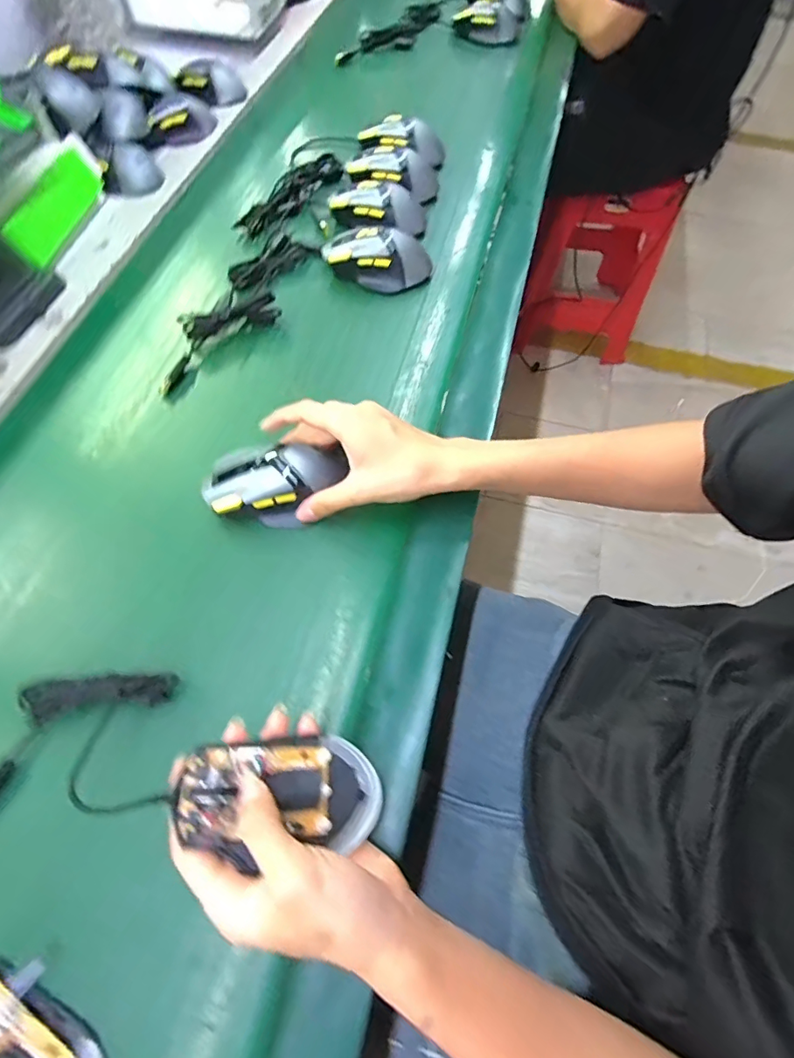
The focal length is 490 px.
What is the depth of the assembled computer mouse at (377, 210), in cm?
58.7
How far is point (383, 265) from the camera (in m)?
0.53
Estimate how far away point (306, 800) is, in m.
0.26
